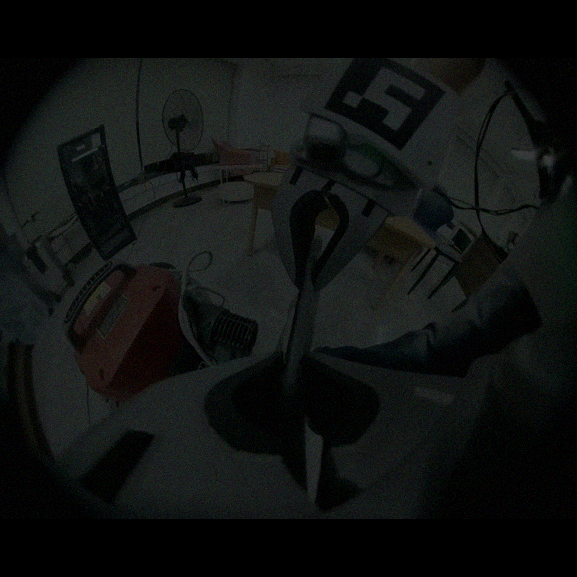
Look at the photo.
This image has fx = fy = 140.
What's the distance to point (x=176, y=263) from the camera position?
Around 73.1 centimeters
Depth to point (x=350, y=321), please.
Around 65.4 centimeters
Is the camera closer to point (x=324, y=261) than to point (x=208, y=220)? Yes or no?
Yes
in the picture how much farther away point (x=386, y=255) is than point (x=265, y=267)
Around 32.0 centimeters
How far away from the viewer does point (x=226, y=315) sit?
Around 18.0 centimeters
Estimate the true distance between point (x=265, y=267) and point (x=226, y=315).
Around 66.1 centimeters
